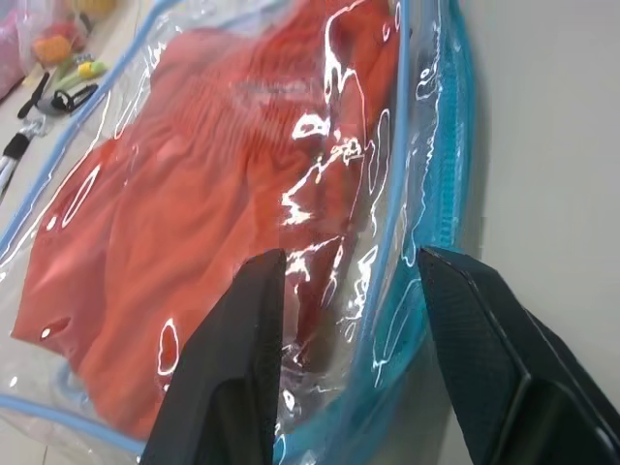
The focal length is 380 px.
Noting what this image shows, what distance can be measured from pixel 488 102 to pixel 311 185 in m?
0.070

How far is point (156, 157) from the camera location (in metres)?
0.168

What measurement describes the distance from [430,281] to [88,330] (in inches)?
5.04

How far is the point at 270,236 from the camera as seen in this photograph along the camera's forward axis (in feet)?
0.411

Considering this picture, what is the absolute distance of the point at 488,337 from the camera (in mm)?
65

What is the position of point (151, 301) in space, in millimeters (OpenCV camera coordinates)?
(-57, 24, 137)

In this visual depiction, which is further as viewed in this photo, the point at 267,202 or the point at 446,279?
the point at 267,202

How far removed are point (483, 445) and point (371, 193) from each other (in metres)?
0.079

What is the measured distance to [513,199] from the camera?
0.386ft

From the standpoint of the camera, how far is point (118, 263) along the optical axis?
0.153 m

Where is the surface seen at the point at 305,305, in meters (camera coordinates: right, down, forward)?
(-0.001, 0.021, 0.112)

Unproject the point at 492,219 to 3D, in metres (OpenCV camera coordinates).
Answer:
(0.056, -0.005, 0.117)

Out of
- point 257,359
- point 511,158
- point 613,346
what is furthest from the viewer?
point 511,158

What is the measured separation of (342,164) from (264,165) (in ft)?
0.100

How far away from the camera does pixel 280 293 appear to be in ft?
0.283

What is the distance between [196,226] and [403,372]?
9.1cm

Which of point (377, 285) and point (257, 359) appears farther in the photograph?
point (377, 285)

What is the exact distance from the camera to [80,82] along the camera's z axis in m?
0.461

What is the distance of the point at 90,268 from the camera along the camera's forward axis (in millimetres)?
158

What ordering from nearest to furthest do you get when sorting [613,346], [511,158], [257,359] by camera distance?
[257,359] → [613,346] → [511,158]

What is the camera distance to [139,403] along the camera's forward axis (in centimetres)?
12.0

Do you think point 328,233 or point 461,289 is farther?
point 328,233

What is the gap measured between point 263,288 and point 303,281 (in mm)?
40
